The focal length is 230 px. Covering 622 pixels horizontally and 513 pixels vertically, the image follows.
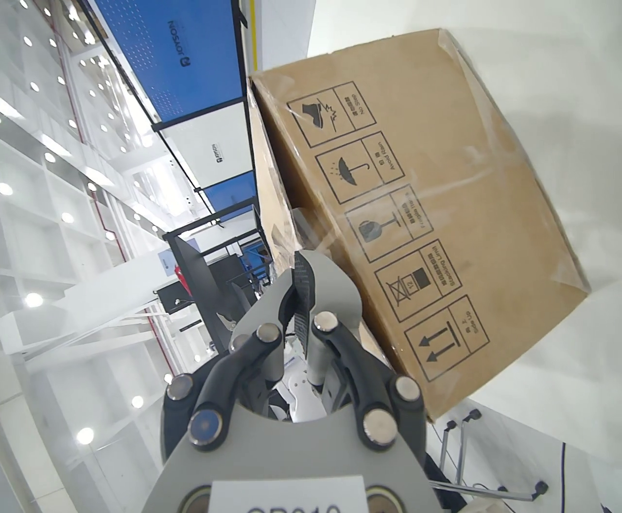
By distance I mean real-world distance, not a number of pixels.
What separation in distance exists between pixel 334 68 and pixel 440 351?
179 mm

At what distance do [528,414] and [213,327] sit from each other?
0.79 meters

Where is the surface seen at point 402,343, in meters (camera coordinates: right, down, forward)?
(0.052, 0.046, 0.123)

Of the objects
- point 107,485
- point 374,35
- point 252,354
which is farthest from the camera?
point 107,485

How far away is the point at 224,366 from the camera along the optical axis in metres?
0.07

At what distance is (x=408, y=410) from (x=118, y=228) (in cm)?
599.5

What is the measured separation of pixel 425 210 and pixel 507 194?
0.07 metres

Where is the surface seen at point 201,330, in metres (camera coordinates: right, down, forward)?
(-2.314, 1.651, 5.308)

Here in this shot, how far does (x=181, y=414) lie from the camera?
2.47 inches

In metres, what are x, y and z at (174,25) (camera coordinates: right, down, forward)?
(-1.017, -1.849, 1.672)

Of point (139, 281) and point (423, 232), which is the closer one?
point (423, 232)

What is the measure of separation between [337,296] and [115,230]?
6.04m

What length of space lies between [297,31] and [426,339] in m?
1.95

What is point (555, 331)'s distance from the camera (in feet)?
0.64

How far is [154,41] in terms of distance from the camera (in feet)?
5.57

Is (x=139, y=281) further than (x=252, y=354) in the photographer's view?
Yes

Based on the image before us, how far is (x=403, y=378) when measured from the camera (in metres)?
0.07

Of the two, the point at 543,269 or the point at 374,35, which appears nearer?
the point at 543,269

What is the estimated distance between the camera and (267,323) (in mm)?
86

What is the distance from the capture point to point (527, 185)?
0.15 metres

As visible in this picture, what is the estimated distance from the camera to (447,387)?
0.406ft

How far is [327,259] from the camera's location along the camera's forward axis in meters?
0.11

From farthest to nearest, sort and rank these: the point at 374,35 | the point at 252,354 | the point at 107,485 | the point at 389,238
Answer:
the point at 107,485 → the point at 374,35 → the point at 389,238 → the point at 252,354
